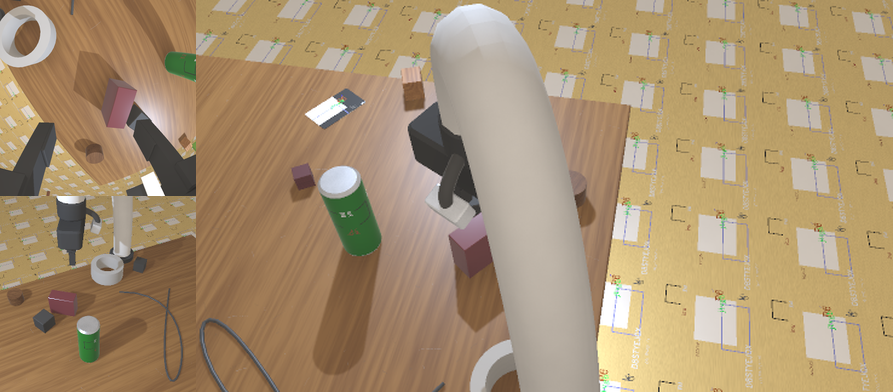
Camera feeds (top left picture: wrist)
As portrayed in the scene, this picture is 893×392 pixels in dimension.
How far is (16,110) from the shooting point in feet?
3.338

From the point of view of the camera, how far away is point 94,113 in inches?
10.76

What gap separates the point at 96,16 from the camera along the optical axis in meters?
0.200

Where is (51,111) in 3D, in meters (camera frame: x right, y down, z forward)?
(-0.103, 0.030, 0.258)

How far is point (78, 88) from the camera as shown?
0.248 metres

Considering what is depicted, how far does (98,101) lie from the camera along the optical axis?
264mm

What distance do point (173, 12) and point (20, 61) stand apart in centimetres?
35.6

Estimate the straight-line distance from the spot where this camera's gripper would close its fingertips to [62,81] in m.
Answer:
0.173

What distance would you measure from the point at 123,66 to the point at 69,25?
136 millimetres

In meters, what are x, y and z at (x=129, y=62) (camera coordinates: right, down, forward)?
(0.067, -0.073, 0.243)

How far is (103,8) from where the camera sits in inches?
7.71

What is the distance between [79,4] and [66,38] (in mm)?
75

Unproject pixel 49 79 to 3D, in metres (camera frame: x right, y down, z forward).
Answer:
(-0.098, -0.039, 0.232)

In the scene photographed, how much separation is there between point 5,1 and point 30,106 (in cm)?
102.6

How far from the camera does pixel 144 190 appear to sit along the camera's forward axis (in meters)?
1.701

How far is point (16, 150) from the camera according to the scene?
3.935 ft

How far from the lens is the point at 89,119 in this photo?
0.278 meters

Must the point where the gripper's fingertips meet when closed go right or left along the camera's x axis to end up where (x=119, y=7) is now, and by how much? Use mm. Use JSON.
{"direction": "right", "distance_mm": 52}

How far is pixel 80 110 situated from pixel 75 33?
6.43 inches

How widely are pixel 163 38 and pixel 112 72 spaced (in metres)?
0.150
